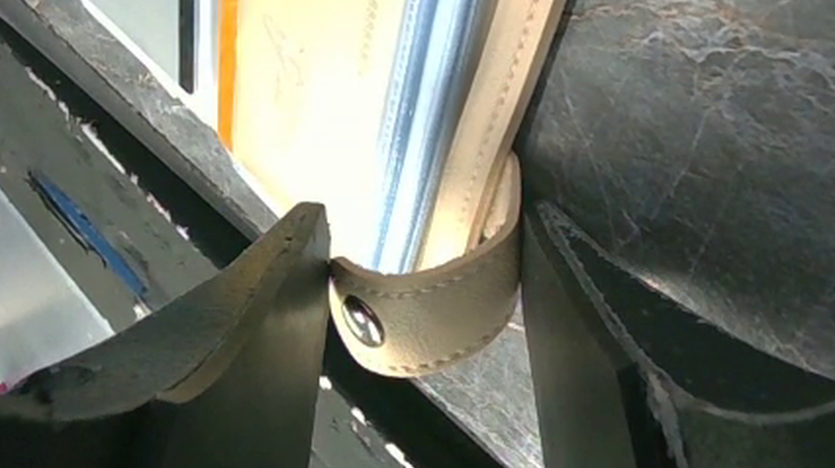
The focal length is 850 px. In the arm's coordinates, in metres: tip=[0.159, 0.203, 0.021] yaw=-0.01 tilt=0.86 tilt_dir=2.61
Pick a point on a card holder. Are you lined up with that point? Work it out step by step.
Card holder: pixel (440, 308)
Going straight down, the gripper lands at: (454, 201)
Gap right in the image ≈ 0.015 m
Gap up in the image ≈ -0.004 m
Image right, in the arm's axes = (cos(yaw), sin(yaw)) = (cos(-0.01), sin(-0.01)) = (1.000, -0.010)
Image up, in the arm's axes = (-sin(yaw), cos(yaw)) = (0.010, 1.000)
Move = gap right × image right + gap up × image up = 0.015 × (1.000, -0.010) + (-0.004) × (0.010, 1.000) = (0.015, -0.004) m
New position = tip + move = (0.159, 0.203) + (0.015, -0.004) = (0.174, 0.199) m
Length of the move = √(0.015² + (-0.004)²) = 0.016 m
Lined up (within 0.02 m)? 0.016 < 0.02, so yes
